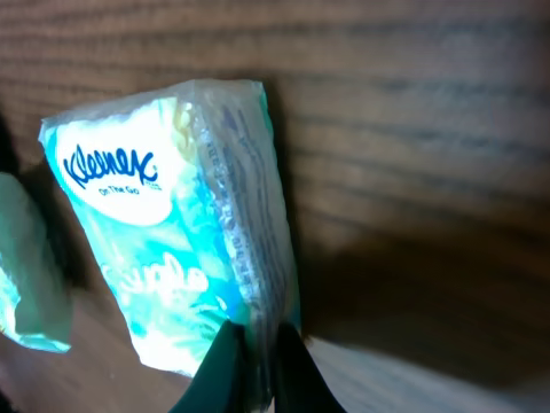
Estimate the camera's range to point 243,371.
7.8 cm

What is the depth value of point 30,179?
16.5 cm

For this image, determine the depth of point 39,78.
13.1 cm

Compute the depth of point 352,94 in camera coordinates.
7.2 cm

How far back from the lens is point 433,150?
6.8 cm

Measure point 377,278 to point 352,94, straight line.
4.0 cm

